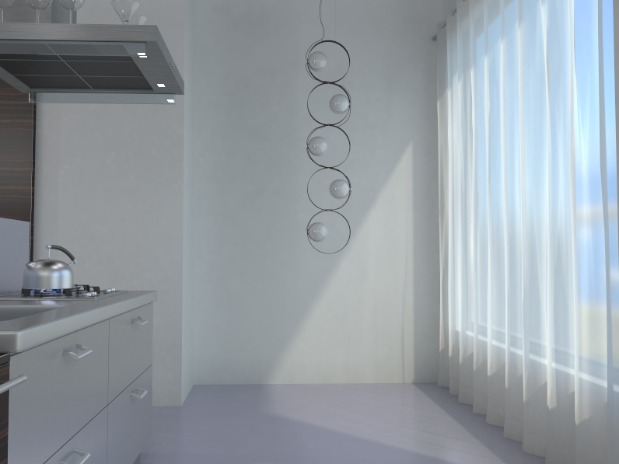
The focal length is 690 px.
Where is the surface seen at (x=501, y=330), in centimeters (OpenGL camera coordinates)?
(124, -63, -445)

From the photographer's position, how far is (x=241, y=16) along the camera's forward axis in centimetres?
612

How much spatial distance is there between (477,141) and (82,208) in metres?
2.92

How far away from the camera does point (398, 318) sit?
6.10m

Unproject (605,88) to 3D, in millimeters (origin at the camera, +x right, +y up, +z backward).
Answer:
(1286, 625, -3003)

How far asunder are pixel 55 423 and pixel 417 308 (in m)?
4.35

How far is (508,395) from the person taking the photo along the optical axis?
4.18m

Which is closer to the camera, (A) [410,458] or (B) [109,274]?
(A) [410,458]

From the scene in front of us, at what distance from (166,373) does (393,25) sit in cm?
361

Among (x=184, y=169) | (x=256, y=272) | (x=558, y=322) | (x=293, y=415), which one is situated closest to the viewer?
(x=558, y=322)

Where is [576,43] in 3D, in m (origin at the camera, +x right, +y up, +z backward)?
(1.26, 0.89, -3.26)

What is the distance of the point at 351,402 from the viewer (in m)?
5.27

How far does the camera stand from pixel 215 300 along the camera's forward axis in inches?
237

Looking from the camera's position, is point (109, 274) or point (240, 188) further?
point (240, 188)

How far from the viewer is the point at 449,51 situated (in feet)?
18.3

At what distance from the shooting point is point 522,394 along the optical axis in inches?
162

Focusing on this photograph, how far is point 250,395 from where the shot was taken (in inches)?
217

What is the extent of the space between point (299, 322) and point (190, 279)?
1.04 meters

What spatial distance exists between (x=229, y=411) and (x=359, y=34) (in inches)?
136

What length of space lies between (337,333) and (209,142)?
202cm

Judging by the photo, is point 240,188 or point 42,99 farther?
point 240,188

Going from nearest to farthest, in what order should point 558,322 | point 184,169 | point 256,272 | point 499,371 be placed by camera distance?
point 558,322
point 499,371
point 184,169
point 256,272

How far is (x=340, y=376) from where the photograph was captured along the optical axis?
605 centimetres
